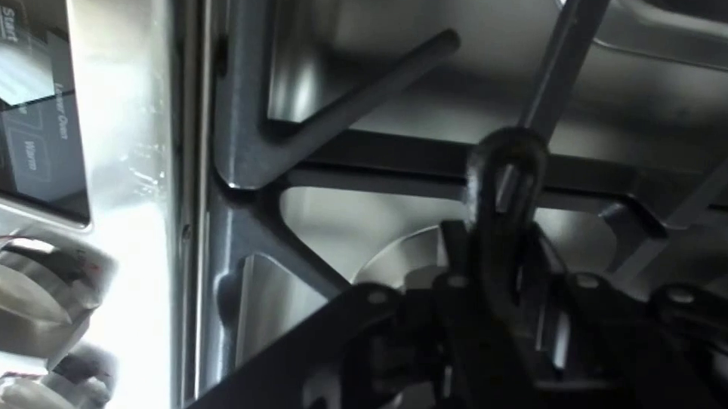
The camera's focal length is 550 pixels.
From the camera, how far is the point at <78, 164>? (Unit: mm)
206 mm

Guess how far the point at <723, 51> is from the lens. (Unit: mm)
257 mm

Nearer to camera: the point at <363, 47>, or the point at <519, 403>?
The point at <519, 403>

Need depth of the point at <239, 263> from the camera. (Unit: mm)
210 mm

